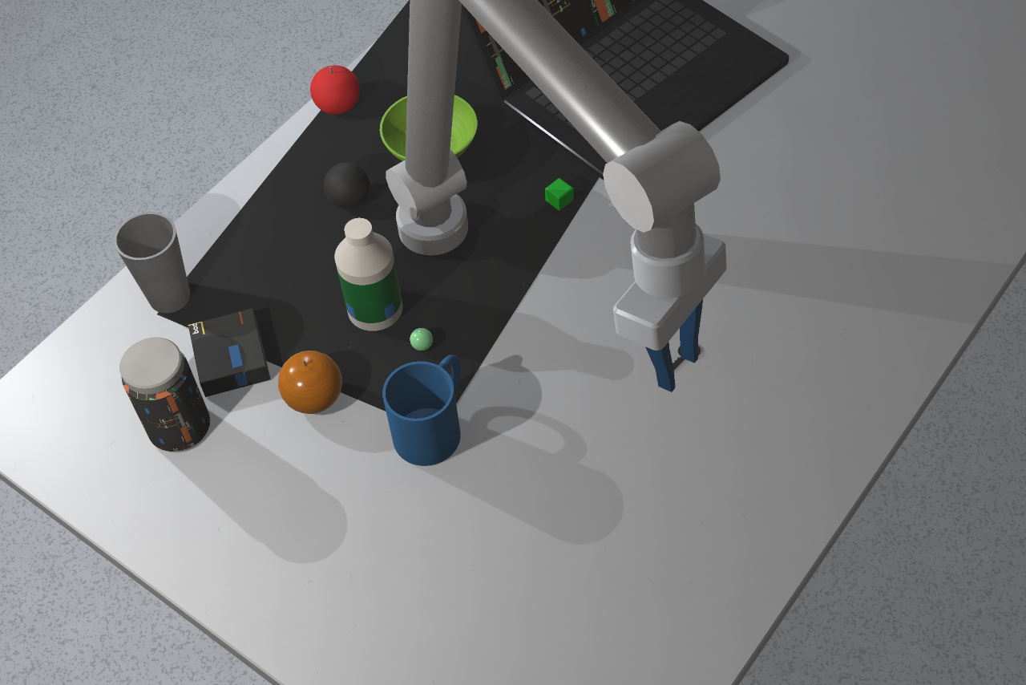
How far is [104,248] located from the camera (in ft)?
8.349

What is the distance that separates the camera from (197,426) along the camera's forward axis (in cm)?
153.4

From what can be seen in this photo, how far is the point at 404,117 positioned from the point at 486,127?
10.5 centimetres

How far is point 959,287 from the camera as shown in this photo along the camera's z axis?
5.347 feet

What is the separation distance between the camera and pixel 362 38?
111.42 inches

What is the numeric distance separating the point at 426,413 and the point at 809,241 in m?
0.505

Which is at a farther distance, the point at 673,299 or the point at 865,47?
the point at 865,47

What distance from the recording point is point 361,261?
1.545 meters

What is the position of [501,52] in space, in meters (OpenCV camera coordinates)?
(-0.015, -0.370, 1.804)

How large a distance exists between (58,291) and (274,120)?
528 millimetres

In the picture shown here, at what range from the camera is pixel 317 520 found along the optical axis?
4.902ft

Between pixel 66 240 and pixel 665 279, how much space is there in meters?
1.660

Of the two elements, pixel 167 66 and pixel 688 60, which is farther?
pixel 167 66

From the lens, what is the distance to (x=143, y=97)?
2764mm

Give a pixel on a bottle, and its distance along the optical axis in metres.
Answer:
(368, 277), 1.553 metres

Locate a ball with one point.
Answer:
(421, 339)

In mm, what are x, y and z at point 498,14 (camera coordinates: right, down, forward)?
(-12, -279, 1206)

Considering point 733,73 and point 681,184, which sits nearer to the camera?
point 681,184

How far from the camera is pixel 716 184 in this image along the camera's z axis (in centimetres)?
114.7
